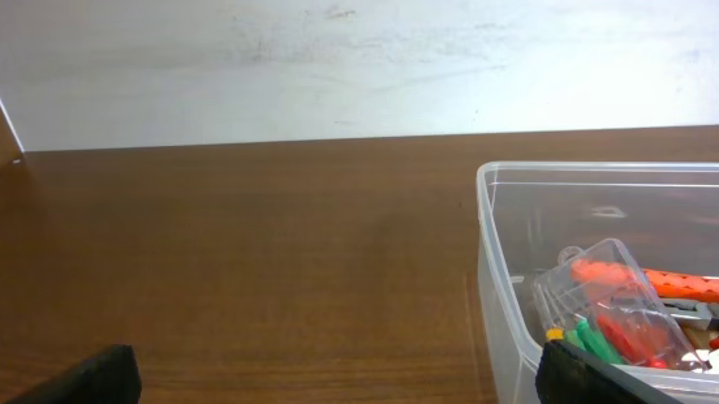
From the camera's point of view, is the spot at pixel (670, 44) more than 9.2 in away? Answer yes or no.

yes

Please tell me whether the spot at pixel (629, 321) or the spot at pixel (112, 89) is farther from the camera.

The spot at pixel (112, 89) is more distant.

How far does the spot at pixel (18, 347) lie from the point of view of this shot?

Approximately 12.4 in.

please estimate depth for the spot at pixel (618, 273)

It's about 11.8 in away.

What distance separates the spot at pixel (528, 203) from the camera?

Somewhere near 12.8 in.

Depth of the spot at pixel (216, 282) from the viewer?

That's 14.7 in.

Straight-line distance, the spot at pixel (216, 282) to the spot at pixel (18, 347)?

roughly 6.2 in

